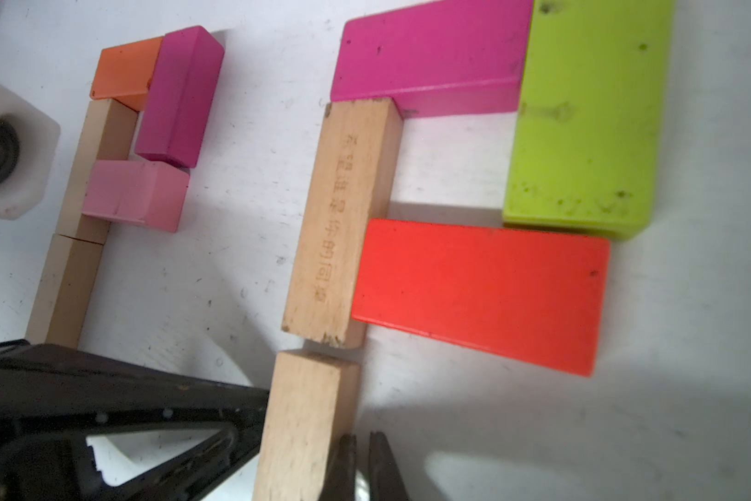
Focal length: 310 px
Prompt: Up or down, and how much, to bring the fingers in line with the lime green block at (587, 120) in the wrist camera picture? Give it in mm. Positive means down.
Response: -85

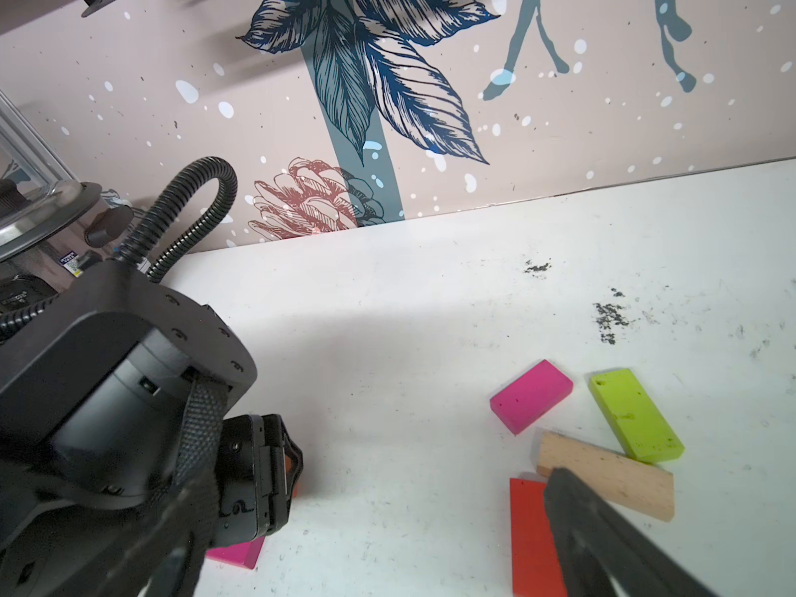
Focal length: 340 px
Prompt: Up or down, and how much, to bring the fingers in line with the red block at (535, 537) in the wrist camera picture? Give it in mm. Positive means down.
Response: +129

